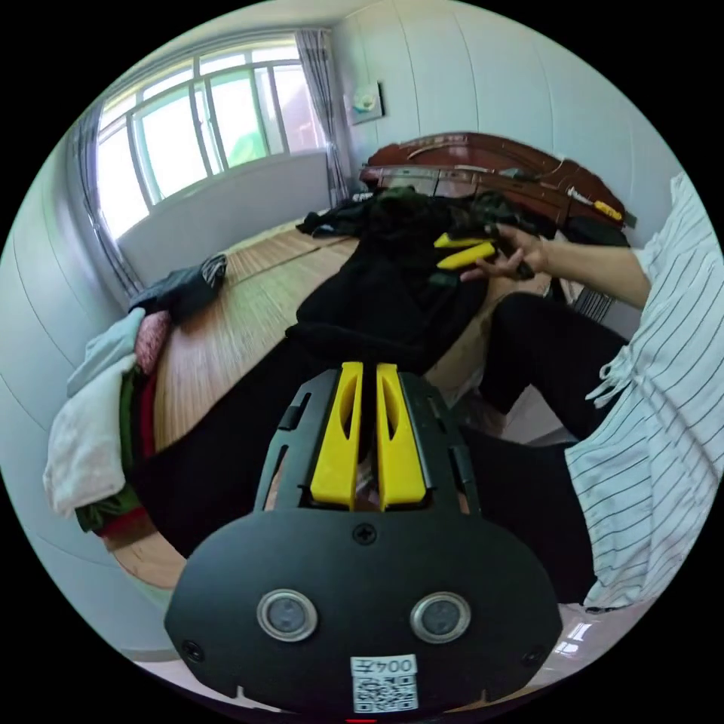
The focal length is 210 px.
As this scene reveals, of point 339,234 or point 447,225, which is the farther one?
point 339,234

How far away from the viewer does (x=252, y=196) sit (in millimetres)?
1837

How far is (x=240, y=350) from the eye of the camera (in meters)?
0.573

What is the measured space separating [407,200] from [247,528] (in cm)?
117.8

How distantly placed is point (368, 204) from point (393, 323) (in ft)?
3.318

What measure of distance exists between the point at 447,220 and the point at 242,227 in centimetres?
247.6

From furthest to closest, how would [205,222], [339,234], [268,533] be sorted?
[205,222] → [339,234] → [268,533]

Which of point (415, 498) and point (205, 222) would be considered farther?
point (205, 222)

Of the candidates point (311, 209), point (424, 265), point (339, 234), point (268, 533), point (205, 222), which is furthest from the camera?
point (311, 209)

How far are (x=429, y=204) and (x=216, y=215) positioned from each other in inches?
95.77

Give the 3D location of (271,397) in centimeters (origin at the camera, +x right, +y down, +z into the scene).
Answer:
(-20.1, 5.9, 43.0)

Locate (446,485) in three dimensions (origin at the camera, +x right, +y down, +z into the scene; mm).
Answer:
(28, 39, 63)

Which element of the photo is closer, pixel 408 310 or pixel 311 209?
pixel 408 310

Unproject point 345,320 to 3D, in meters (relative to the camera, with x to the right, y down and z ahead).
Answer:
(-0.051, -0.126, 0.536)

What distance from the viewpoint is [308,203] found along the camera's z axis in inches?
90.57

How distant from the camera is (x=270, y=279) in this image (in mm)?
857

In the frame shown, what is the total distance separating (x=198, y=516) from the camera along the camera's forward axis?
28.6 centimetres

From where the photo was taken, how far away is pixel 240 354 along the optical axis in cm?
56.2

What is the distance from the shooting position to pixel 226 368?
0.532 meters

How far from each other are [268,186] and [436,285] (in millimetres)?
2727

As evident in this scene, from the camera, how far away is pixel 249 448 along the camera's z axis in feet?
1.198

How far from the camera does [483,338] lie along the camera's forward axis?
0.582m

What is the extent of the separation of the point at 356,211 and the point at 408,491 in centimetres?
137.5
